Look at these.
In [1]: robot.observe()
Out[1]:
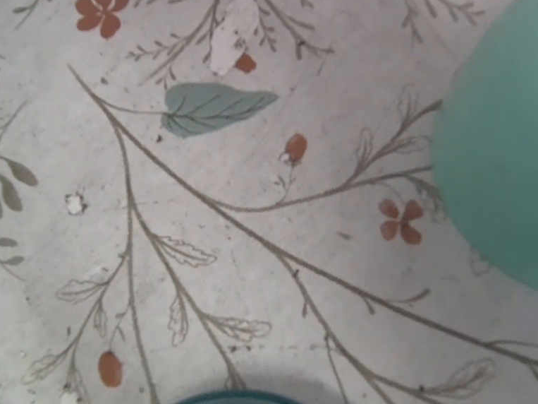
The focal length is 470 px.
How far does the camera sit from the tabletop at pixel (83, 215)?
About 12.5 cm.
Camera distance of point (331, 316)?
About 11.3 cm.
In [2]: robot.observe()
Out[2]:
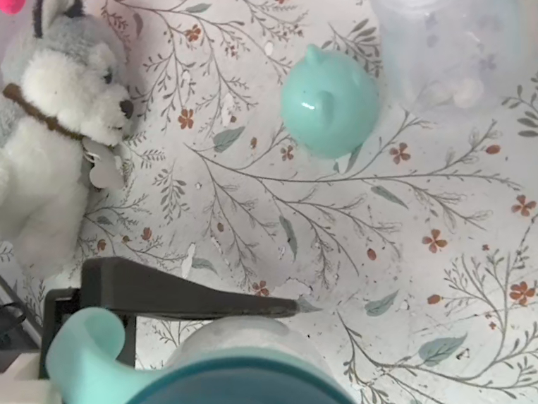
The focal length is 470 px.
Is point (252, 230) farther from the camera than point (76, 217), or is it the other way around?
Point (76, 217).
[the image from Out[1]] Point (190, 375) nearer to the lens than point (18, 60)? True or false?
True.
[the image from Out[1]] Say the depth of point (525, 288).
About 11.5 cm.
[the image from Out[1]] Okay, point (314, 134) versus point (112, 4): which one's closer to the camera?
Point (314, 134).
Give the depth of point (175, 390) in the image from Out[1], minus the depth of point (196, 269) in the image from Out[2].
-29.3 cm.
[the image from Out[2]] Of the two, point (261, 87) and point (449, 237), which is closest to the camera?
Point (449, 237).
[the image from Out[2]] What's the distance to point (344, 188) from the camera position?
About 35.8 cm.
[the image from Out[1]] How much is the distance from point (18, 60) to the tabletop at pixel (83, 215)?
About 5.6 cm.
